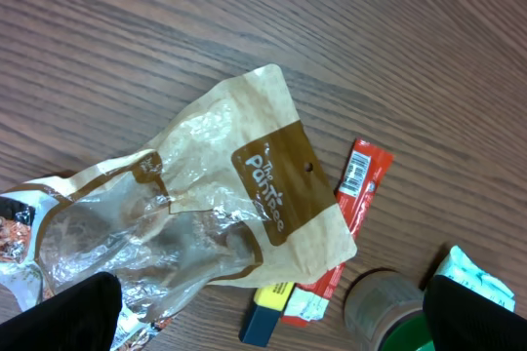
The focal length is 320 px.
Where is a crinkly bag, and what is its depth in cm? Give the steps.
Position in the image: (161, 234)
Endpoints: (11, 291), (317, 160)
Apparent size = sqrt((317 - 11)^2 + (291 - 160)^2) = 333 px
Physical size: about 21.3 cm
Distance = focal length * physical size / apparent size = 320 * 21.3 / 333 = 20.5 cm
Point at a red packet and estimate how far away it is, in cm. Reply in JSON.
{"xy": [364, 180], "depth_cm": 24.3}
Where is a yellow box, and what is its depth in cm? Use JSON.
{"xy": [269, 314], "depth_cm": 24.5}
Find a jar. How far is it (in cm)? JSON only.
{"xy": [380, 296], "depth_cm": 23.6}
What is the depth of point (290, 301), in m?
0.246
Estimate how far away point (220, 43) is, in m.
0.211
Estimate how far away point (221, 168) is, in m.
0.205
